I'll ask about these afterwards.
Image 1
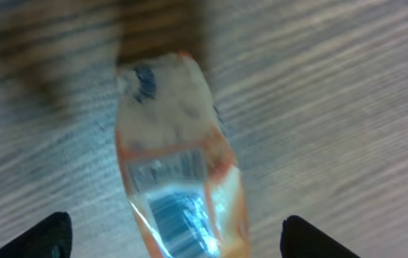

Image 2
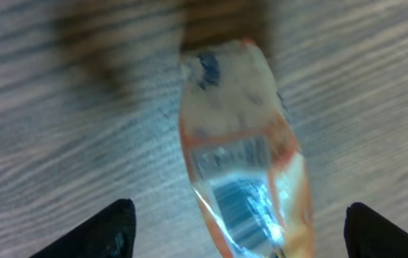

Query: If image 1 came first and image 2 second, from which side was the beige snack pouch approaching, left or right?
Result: left
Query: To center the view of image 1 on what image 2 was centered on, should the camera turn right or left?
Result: left
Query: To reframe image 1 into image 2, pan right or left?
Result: left
